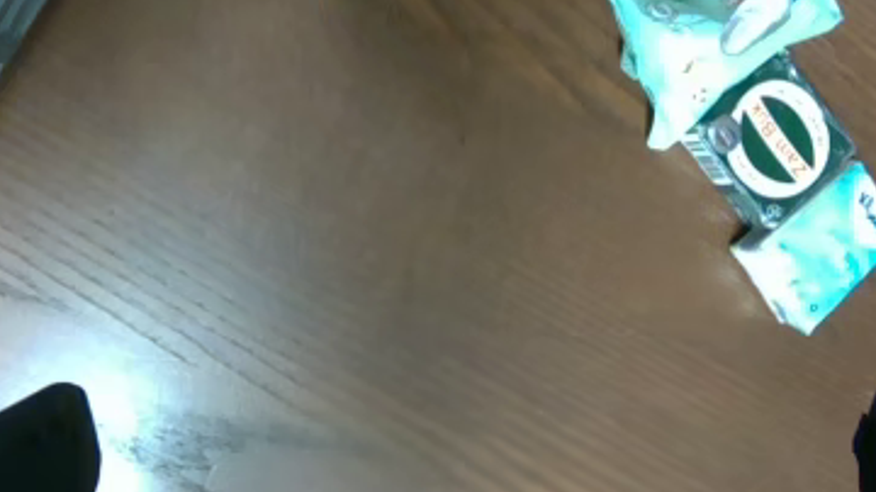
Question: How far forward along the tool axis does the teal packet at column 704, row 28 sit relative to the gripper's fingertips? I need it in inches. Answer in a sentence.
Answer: Projected onto the approach axis, the distance from the fingertips to the teal packet at column 704, row 28 comes to 11 inches.

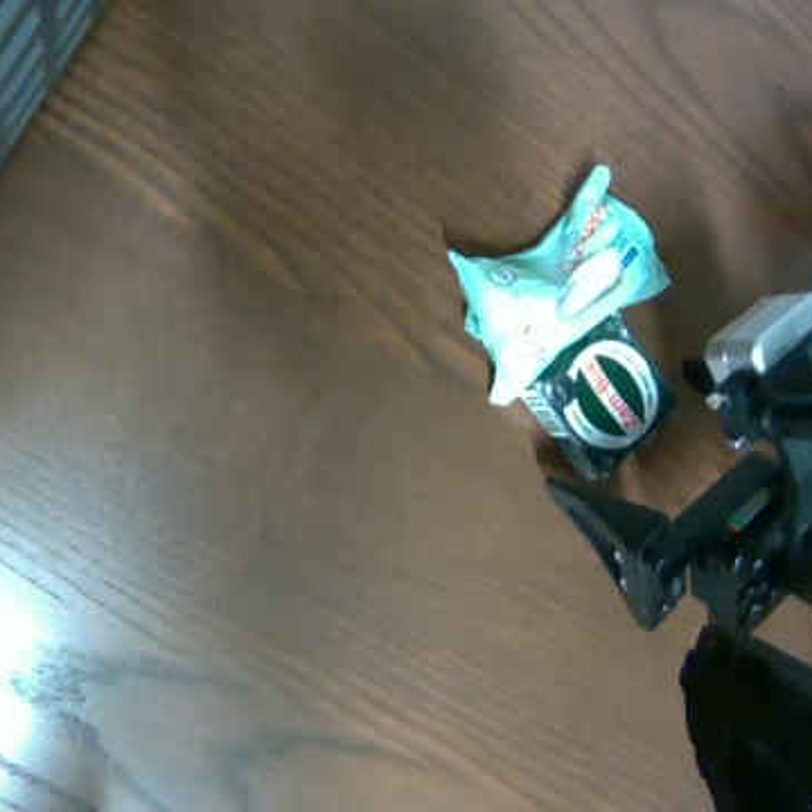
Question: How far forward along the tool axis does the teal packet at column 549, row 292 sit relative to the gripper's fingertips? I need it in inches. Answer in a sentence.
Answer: Projected onto the approach axis, the distance from the fingertips to the teal packet at column 549, row 292 comes to 11 inches.

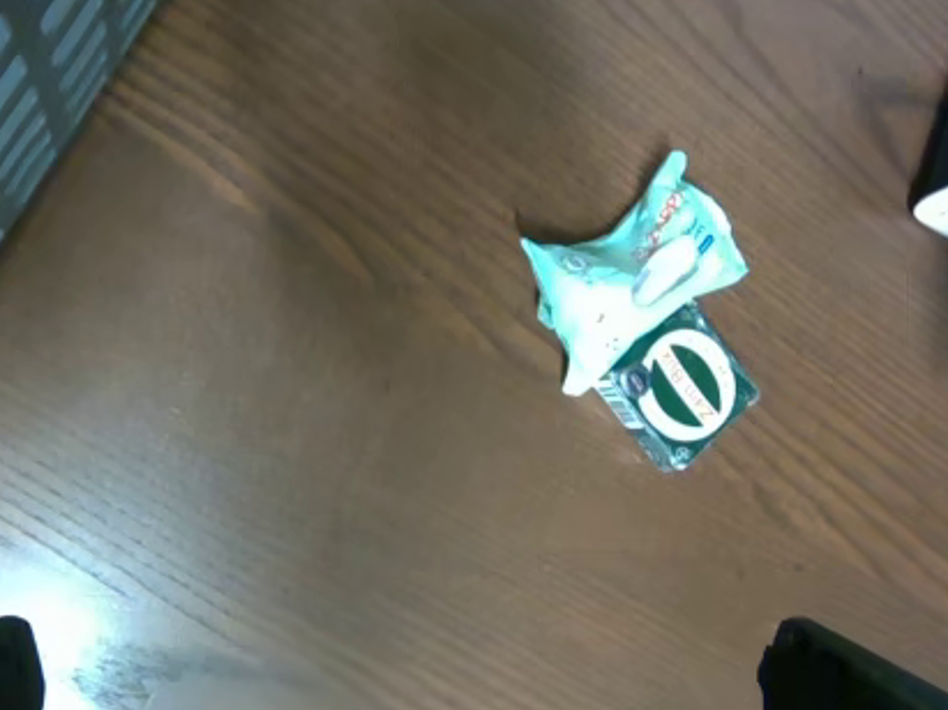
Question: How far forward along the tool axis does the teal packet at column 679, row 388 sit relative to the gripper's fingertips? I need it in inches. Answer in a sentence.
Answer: Projected onto the approach axis, the distance from the fingertips to the teal packet at column 679, row 388 comes to 11 inches.

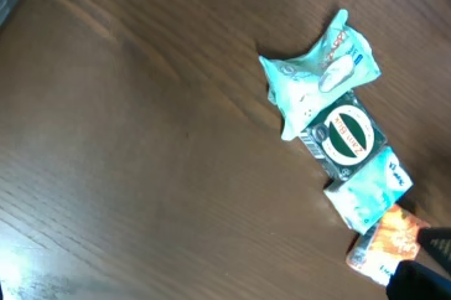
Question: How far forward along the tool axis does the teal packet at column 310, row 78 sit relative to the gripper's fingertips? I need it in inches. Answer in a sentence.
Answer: Projected onto the approach axis, the distance from the fingertips to the teal packet at column 310, row 78 comes to 11 inches.

